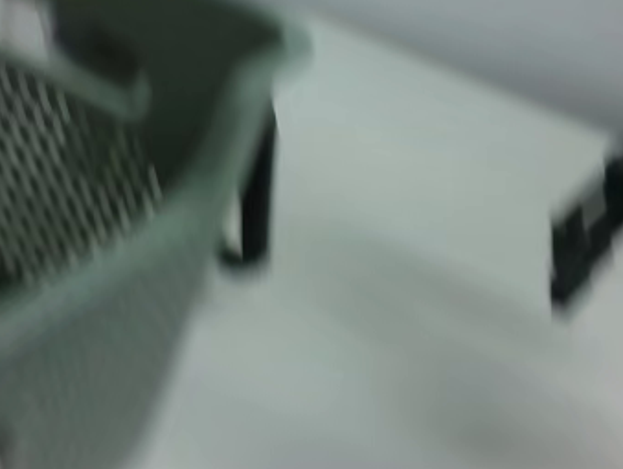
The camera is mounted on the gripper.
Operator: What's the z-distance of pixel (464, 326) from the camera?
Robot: 23.4 inches
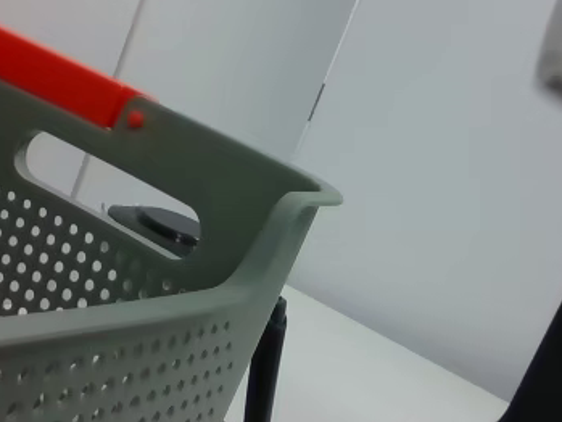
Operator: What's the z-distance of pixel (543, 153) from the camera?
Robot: 38.2 inches
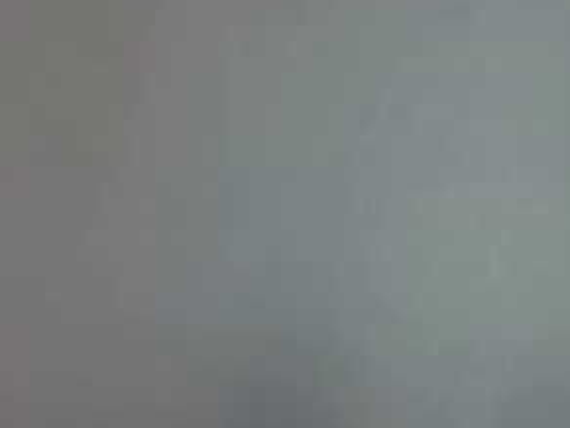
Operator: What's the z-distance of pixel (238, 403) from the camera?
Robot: 5.5 inches
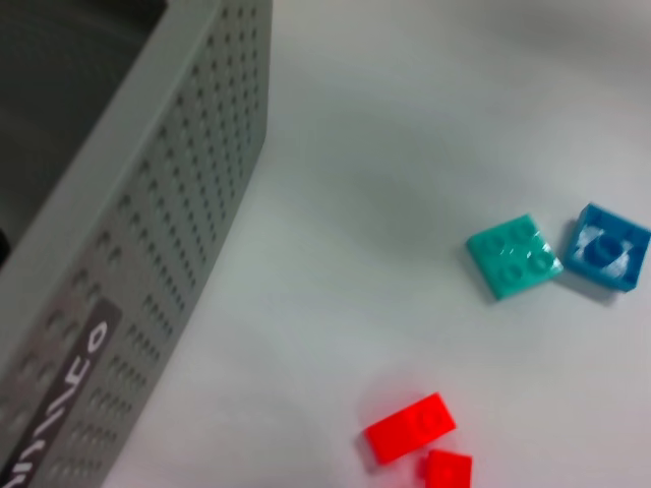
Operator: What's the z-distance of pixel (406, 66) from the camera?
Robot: 12.9 inches
